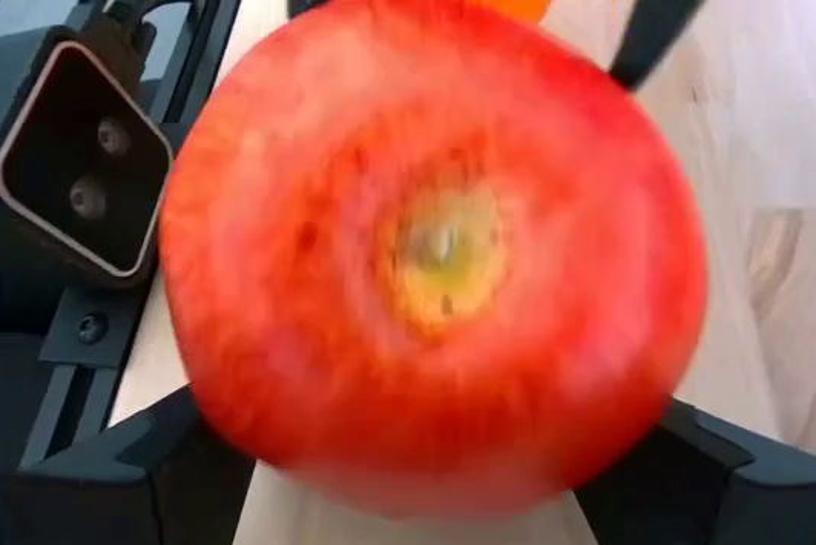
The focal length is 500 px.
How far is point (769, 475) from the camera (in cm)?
5.7
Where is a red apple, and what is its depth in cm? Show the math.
Location: (433, 247)
Edge pixels: (189, 135), (674, 387)
Size in the image = sqrt((674 - 189)**2 + (387 - 135)**2) = 547 px
Physical size ~ 7.0 cm
Distance = focal length * physical size / size in the image = 500 * 7.0 / 547 = 6.4 cm
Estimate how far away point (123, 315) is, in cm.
13.9
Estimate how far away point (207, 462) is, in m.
0.073
